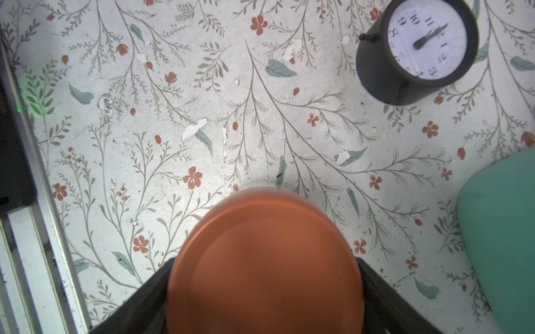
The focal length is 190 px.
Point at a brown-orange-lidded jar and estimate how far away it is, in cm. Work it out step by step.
Pixel: (264, 260)
Endpoints: (175, 260), (355, 260)
Size in pixels = 355 - 175 = 180 px
True size: about 6.8 cm
Distance from the camera = focal length * true size / size in pixels = 190 * 6.8 / 180 = 7.2 cm
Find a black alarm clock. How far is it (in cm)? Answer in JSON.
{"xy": [417, 52], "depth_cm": 17.1}
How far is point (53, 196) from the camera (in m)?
0.18
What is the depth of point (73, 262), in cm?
18.1
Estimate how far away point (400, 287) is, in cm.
18.7
